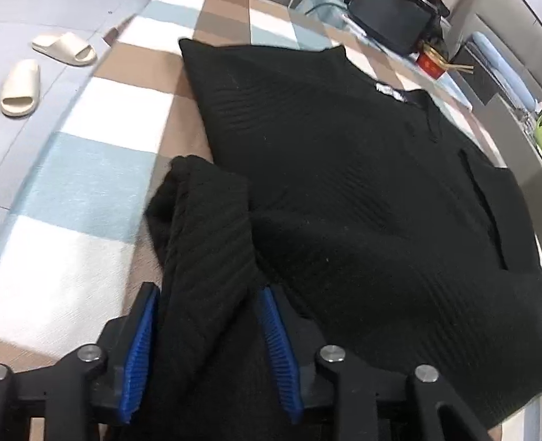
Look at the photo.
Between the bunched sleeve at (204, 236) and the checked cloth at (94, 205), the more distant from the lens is the checked cloth.
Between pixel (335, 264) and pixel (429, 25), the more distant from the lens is pixel (429, 25).
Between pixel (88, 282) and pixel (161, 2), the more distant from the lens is pixel (161, 2).
